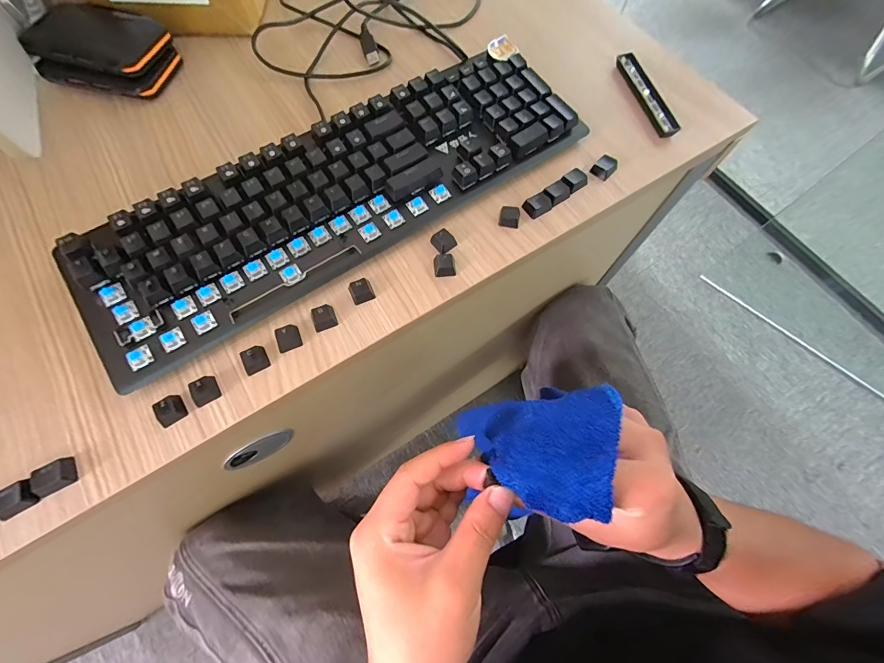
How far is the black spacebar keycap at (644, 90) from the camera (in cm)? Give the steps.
Edges: (622, 54), (672, 136)
True size ≈ 10.1 cm
Apparent size = √((672 − 622)² + (136 − 54)²) = 96 px
Focal length ≈ 380 px
Distance from the camera = focal length × true size / apparent size = 380 × 10.1 / 96 = 40.0 cm
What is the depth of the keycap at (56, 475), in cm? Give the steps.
Edges: (29, 489), (76, 465)
True size ≈ 3.5 cm
Apparent size = √((76 − 29)² + (489 − 465)²) = 53 px
Distance from the camera = focal length × true size / apparent size = 380 × 3.5 / 53 = 25.1 cm
